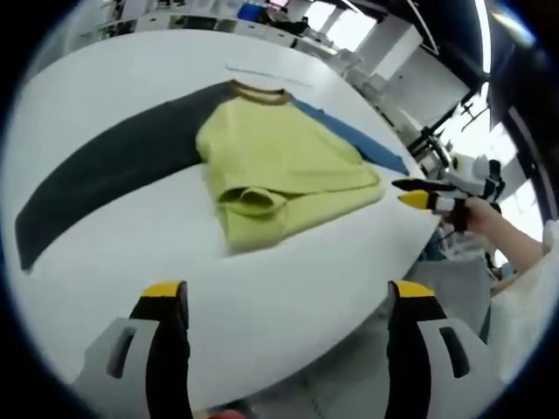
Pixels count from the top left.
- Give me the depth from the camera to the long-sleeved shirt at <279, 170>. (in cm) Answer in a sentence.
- Its depth is about 23.9 cm.
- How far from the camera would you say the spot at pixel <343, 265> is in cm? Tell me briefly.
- 21.5 cm or so.
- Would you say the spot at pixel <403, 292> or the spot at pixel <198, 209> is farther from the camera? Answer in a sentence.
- It's the spot at pixel <198, 209>.
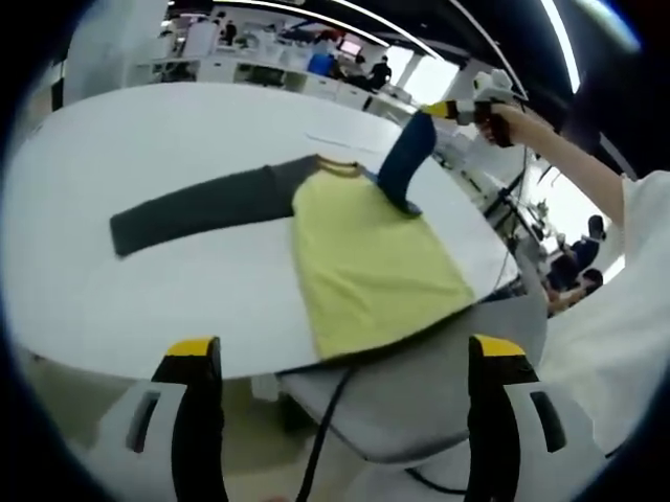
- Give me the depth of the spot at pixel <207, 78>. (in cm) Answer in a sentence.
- Its depth is about 141.4 cm.
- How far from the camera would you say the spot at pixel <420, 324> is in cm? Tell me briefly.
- 32.3 cm or so.
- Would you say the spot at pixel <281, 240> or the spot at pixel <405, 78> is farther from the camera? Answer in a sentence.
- It's the spot at pixel <405, 78>.
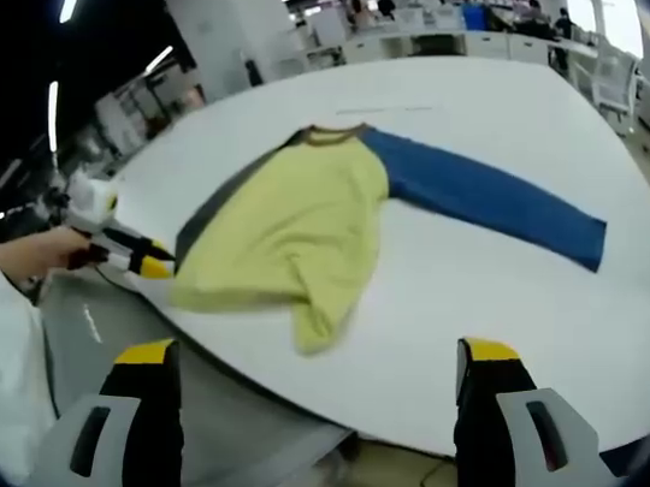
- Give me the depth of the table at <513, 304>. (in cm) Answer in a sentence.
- Its depth is about 18.2 cm.
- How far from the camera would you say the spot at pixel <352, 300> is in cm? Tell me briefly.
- 23.9 cm or so.
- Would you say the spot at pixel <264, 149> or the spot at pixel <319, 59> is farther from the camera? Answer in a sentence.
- It's the spot at pixel <319, 59>.
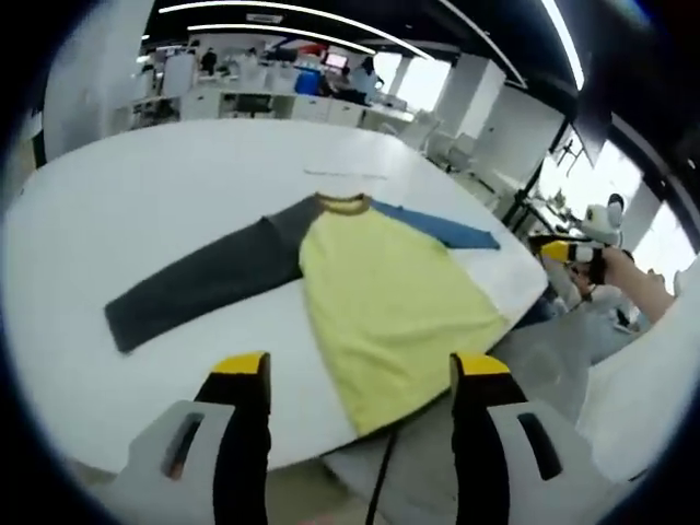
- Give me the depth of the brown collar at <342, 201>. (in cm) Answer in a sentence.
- Its depth is about 52.1 cm.
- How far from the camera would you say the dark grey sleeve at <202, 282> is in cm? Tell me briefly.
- 26.7 cm or so.
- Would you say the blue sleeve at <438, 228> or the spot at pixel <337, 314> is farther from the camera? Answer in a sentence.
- It's the blue sleeve at <438, 228>.
